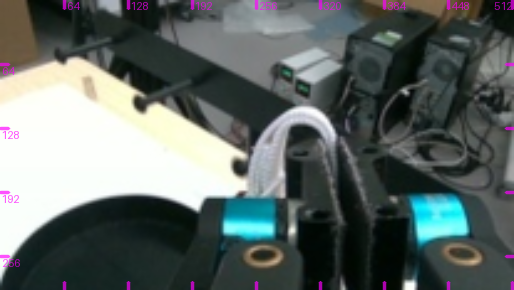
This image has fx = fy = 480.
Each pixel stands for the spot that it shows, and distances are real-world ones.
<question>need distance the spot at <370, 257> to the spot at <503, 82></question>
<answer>Approx. 2306 millimetres</answer>
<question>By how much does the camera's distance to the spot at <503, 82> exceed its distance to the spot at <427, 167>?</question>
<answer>Approx. 504 millimetres</answer>
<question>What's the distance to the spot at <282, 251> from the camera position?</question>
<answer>Approx. 67 millimetres</answer>
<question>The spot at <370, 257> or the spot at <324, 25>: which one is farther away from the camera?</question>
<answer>The spot at <324, 25></answer>
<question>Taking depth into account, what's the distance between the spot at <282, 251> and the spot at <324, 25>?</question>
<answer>Approx. 2669 millimetres</answer>
